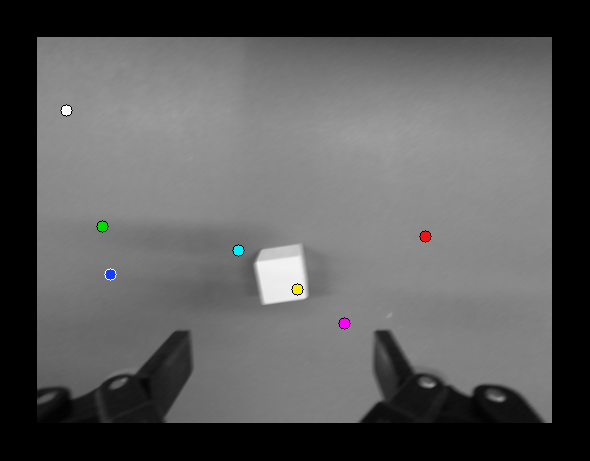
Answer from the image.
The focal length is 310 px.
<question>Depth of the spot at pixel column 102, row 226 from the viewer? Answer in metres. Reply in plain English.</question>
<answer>I'd estimate 0.372 m.</answer>
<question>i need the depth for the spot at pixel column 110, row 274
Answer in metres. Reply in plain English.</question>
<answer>0.386 m.</answer>
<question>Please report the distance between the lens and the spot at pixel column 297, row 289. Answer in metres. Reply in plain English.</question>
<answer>About 0.336 m.</answer>
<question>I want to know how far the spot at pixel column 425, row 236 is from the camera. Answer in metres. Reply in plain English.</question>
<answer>Roughly 0.375 m.</answer>
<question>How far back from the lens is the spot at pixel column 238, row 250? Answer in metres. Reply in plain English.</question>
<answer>0.379 m.</answer>
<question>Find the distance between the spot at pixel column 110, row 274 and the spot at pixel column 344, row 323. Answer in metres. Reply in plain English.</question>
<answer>Estimated: 0.302 m.</answer>
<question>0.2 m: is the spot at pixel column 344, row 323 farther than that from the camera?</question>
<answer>Yes.</answer>
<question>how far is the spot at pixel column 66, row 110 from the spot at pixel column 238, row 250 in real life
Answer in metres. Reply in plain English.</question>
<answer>My estimate is 0.247 m.</answer>
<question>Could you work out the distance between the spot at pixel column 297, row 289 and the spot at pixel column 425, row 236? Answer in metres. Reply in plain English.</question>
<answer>They're about 0.169 m apart.</answer>
